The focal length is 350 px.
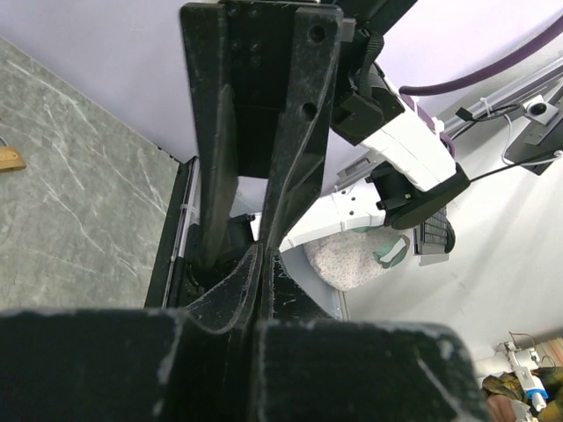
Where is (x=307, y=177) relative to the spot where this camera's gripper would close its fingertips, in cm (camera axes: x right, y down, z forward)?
(2.1, -3.8, 4.1)

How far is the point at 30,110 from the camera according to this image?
0.503 metres

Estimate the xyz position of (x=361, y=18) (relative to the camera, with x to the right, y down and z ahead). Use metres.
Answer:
(0.054, -0.129, 0.226)

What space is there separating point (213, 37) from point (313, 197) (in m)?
0.103

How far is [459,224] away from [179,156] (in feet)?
3.021

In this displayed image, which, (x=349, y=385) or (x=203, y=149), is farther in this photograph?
(x=203, y=149)

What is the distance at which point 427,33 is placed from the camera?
24.55 inches

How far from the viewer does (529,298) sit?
155.2 centimetres

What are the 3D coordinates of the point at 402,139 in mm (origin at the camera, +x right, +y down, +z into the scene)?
(130, -79, 365)

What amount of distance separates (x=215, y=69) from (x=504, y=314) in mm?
1958

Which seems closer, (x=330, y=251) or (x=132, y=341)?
(x=132, y=341)

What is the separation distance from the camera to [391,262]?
3.163 ft

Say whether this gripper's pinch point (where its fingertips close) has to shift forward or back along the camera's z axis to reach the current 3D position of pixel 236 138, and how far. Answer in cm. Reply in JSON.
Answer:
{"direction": "forward", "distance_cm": 5.2}

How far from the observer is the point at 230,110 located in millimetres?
178

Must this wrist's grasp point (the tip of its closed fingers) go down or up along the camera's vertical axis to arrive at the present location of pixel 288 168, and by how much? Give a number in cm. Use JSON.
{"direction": "up", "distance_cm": 3.9}

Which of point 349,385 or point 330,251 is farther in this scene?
point 330,251

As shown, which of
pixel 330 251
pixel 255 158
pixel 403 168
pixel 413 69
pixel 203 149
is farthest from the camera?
pixel 330 251

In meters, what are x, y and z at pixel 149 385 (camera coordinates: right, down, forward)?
(-0.012, 0.015, 0.030)

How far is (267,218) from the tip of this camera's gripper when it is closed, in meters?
0.019

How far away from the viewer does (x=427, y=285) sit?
4.734 feet

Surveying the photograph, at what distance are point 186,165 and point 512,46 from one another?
0.691 m

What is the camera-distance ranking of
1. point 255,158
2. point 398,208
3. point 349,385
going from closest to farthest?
point 349,385 < point 255,158 < point 398,208

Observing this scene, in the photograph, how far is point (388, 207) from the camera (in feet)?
1.585

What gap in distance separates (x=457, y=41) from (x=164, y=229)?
2.100 feet

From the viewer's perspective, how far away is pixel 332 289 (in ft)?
3.223

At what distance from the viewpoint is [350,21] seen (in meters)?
0.160

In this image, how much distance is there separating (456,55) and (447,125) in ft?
0.432
